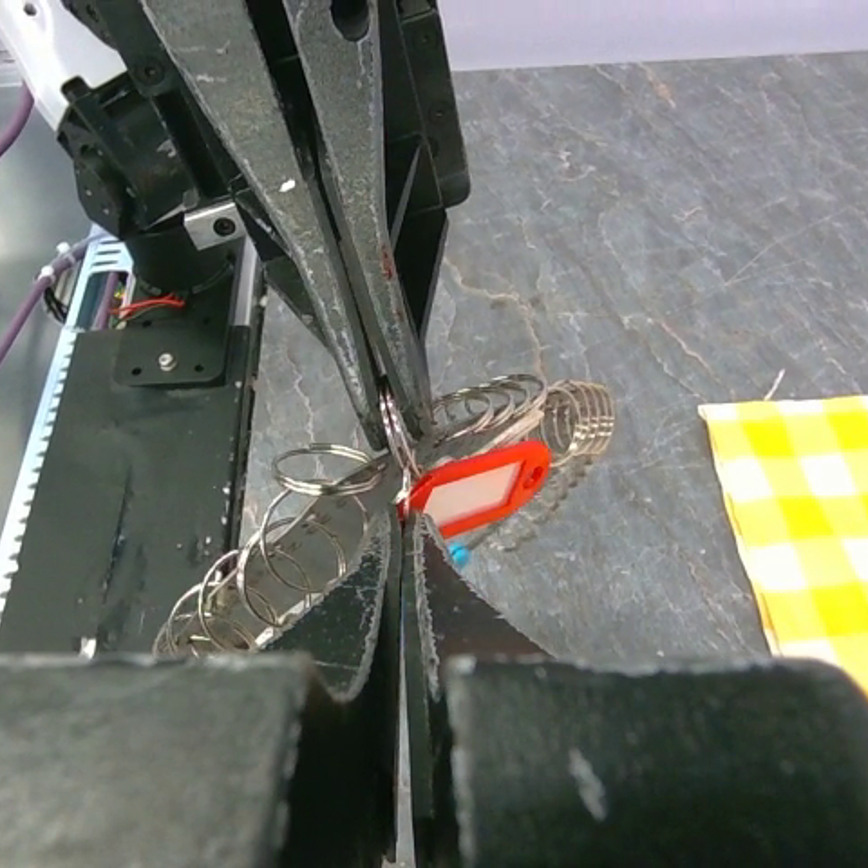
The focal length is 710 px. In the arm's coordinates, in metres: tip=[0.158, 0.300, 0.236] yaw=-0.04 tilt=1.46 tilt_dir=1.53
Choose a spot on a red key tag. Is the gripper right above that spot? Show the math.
Red key tag: at (472, 492)
Where the gripper would land: (415, 740)
Offset right in the image ≈ 0.015 m
Offset up in the image ≈ 0.010 m
Image right, in the arm's axes = (cos(yaw), sin(yaw)) = (cos(-0.04), sin(-0.04)) = (0.999, -0.040)
Image up, in the arm's axes = (-sin(yaw), cos(yaw)) = (0.040, 0.999)
Move = offset right * image right + offset up * image up = 0.015 * (0.999, -0.040) + 0.010 * (0.040, 0.999) = (0.015, 0.009) m
Goal = tip + move = (0.158, 0.300) + (0.015, 0.009) = (0.173, 0.309) m
Distance to move = sqrt(0.015^2 + 0.009^2) = 0.017 m
Lined up (within 0.02 m)? 0.017 < 0.02, so yes
